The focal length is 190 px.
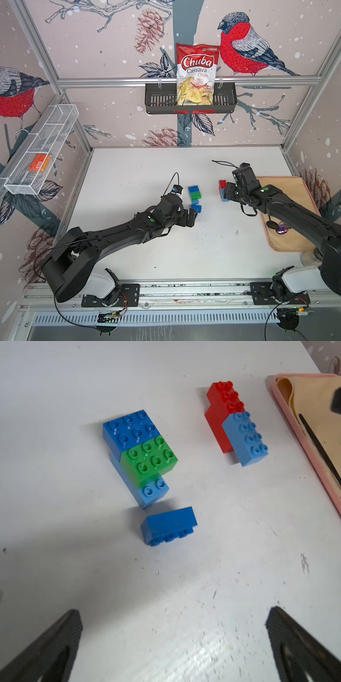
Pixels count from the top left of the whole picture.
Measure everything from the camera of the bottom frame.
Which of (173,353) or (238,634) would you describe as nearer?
(238,634)

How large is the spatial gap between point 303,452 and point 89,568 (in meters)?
0.379

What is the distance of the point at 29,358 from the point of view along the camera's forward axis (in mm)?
215

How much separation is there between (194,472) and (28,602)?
0.204 metres

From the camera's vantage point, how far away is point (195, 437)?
263mm

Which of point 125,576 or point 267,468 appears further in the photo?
point 267,468

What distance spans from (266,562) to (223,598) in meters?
0.077

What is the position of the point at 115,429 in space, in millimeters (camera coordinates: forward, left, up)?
(178, 51, 72)

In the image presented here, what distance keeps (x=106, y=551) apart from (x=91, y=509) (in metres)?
0.041

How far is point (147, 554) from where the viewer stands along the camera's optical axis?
19.5cm

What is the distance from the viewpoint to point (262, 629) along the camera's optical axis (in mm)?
212

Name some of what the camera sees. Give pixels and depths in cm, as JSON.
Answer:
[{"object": "pink tray", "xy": [281, 399], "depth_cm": 34.5}, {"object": "light blue brick", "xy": [233, 420], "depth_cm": 24.1}, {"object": "loose dark blue brick", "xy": [169, 525], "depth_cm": 17.8}]

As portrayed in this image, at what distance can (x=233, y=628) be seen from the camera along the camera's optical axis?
0.202 m

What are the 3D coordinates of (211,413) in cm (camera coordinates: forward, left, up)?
(27.0, -5.8, 13.0)

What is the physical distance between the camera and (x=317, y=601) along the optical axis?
0.819 ft

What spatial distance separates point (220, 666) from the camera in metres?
0.187

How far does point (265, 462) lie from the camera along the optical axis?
0.296 meters

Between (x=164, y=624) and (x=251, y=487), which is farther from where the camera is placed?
(x=251, y=487)
